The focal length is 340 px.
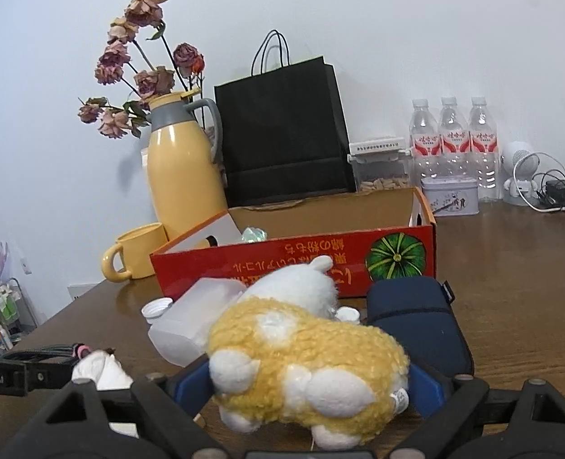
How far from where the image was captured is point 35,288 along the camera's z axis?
4.424 ft

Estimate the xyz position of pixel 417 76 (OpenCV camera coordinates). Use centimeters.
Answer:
(27.7, -33.8, 62.4)

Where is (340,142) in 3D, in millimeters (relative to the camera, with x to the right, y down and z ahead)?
(105, -166, 614)

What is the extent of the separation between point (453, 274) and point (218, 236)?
1.167ft

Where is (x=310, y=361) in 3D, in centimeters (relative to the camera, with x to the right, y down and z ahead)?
(0.9, 4.5, 10.9)

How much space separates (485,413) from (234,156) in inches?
26.84

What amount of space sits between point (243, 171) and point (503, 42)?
64.5 centimetres

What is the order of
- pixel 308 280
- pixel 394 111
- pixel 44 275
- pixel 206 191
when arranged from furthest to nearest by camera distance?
pixel 44 275 > pixel 394 111 > pixel 206 191 > pixel 308 280

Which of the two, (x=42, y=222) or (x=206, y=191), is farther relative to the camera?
(x=42, y=222)

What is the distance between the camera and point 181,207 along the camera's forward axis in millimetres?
593

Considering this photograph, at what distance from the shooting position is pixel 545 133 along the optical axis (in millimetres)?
551

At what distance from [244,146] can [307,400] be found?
2.085ft

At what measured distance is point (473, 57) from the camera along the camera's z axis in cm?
56.7

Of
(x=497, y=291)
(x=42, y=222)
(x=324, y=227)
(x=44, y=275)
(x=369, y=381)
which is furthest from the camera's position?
(x=44, y=275)

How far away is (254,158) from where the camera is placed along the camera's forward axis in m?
0.687

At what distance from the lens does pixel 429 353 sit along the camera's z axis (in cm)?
18.8

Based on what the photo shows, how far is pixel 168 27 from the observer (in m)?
0.765

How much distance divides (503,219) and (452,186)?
10.9 cm

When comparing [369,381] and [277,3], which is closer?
[369,381]

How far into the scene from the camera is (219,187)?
2.079 ft

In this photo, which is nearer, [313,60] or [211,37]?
[313,60]

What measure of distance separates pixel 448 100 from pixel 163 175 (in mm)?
570

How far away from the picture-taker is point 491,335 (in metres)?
0.222
